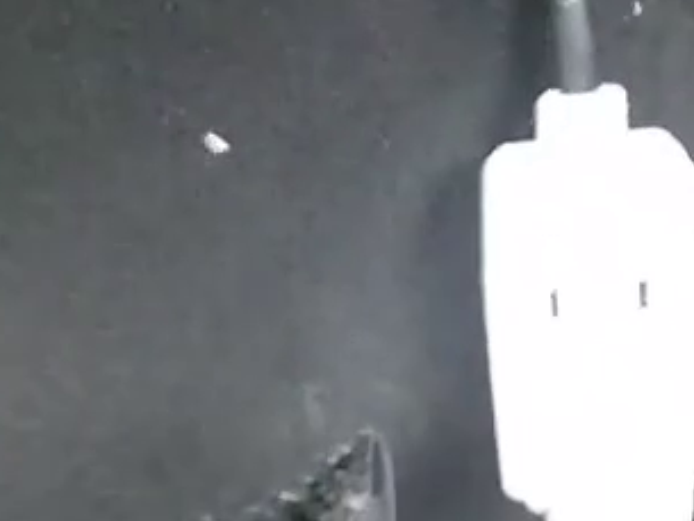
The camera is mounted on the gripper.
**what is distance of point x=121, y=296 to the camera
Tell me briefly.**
Point x=121, y=296 sits 6.1 in from the camera.

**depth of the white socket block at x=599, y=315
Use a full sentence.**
Relative to the camera, the white socket block at x=599, y=315 sits at a depth of 5.4 in.

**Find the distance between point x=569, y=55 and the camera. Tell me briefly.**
The distance from the camera to point x=569, y=55 is 5.6 in.

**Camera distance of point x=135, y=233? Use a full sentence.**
From where the picture was taken, point x=135, y=233 is about 6.0 in away.

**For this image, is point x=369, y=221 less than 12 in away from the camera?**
yes

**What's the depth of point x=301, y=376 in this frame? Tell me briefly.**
Measured from the camera, point x=301, y=376 is 6.3 in away.

